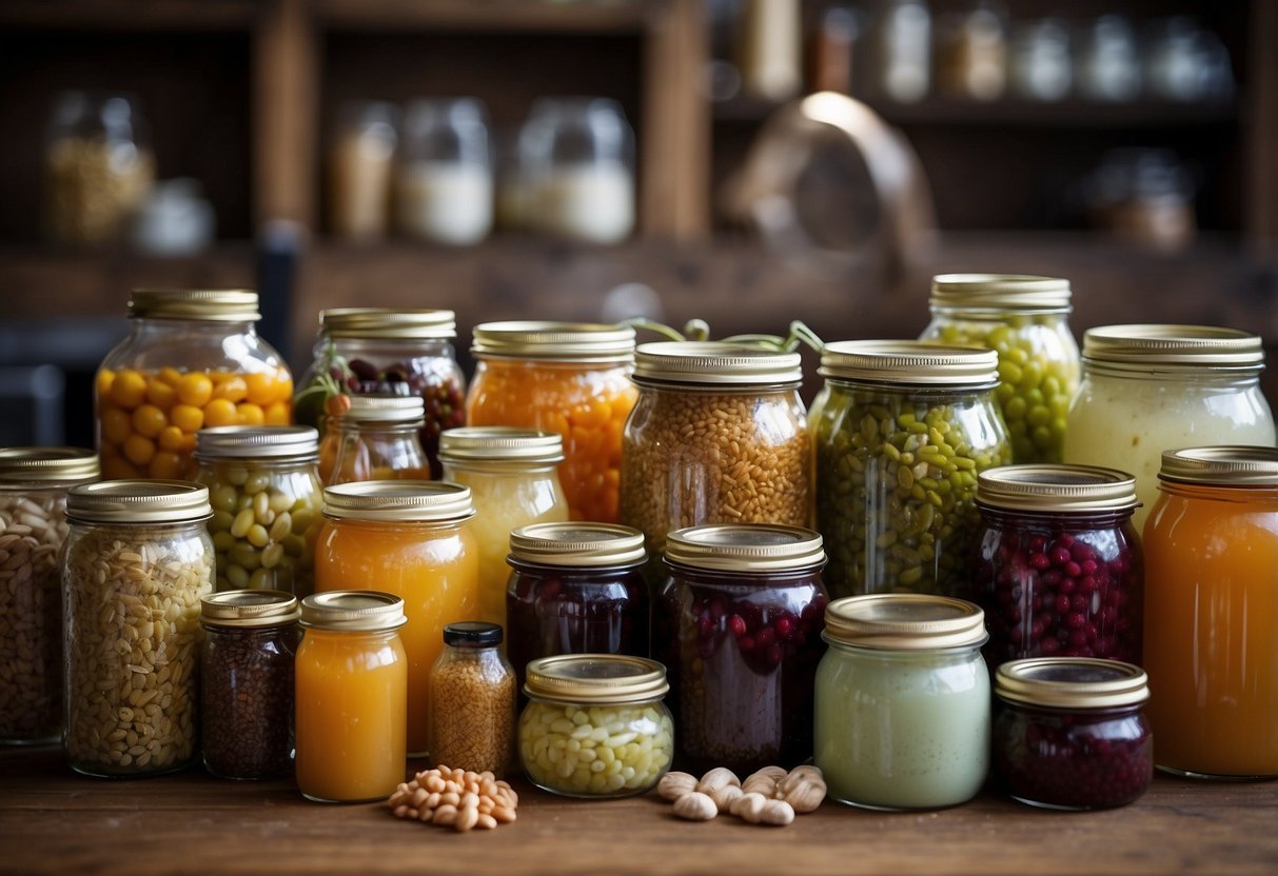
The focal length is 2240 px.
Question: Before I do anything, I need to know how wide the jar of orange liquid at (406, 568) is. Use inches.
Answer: About 3.2in.

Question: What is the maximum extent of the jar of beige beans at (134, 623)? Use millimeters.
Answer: 143mm, roughly.

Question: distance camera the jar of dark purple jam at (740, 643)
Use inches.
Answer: Close to 42.2in.

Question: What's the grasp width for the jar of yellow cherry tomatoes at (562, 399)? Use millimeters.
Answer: It measures about 97mm.

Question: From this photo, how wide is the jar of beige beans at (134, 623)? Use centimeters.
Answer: 6.3cm, roughly.

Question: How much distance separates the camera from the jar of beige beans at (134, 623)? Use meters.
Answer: Somewhere near 1.080m.

